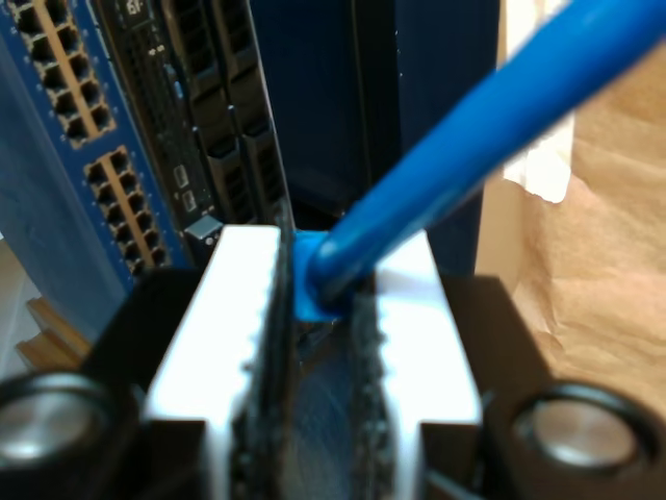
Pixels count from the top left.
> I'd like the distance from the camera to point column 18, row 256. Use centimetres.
Somewhere near 56.1 centimetres.
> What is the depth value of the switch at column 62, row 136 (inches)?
Maybe 12.8 inches.
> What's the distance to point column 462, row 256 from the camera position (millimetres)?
Point column 462, row 256 sits about 568 millimetres away.
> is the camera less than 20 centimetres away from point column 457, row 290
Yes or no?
Yes
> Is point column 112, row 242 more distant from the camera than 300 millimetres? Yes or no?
Yes
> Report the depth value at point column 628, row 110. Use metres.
Its depth is about 0.362 metres.
